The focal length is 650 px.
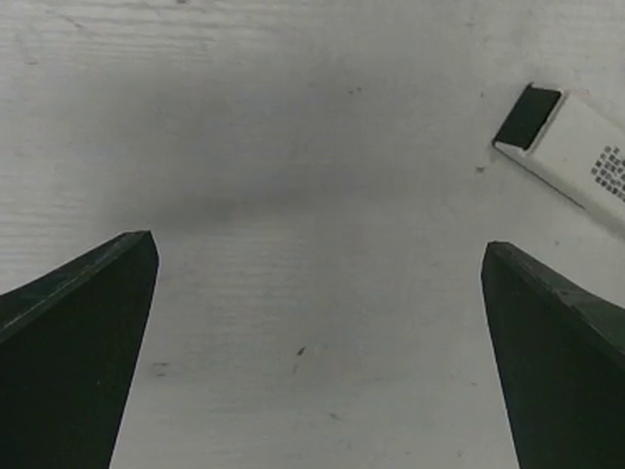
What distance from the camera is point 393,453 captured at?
27.3cm

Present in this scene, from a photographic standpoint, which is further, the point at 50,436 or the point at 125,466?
the point at 125,466

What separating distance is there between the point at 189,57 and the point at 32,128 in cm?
5.5

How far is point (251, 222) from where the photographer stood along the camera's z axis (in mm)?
234

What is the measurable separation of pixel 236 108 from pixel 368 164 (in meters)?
0.05

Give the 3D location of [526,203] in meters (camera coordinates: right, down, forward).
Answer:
(0.085, -0.013, 0.256)

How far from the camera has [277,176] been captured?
0.23 metres

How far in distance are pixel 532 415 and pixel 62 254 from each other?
16.6 centimetres

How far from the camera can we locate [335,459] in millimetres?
268

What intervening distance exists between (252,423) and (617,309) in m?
0.18

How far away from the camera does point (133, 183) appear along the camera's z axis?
22.2 cm

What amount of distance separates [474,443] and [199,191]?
0.16m

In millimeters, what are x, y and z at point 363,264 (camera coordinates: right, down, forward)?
(20, 11, 248)

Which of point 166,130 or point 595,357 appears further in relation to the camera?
point 166,130

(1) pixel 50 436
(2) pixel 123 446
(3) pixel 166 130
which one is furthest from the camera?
(2) pixel 123 446

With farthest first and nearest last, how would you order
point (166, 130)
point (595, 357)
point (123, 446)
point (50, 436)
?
1. point (123, 446)
2. point (166, 130)
3. point (50, 436)
4. point (595, 357)

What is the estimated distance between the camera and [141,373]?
0.24 m

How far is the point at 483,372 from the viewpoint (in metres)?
0.27

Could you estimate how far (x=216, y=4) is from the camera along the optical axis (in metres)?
0.21

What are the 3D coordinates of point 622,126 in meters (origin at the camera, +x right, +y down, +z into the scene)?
(0.126, -0.044, 0.256)

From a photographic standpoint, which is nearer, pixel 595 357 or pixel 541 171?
pixel 595 357

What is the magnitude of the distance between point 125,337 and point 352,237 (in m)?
0.12

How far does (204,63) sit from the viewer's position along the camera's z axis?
0.22m
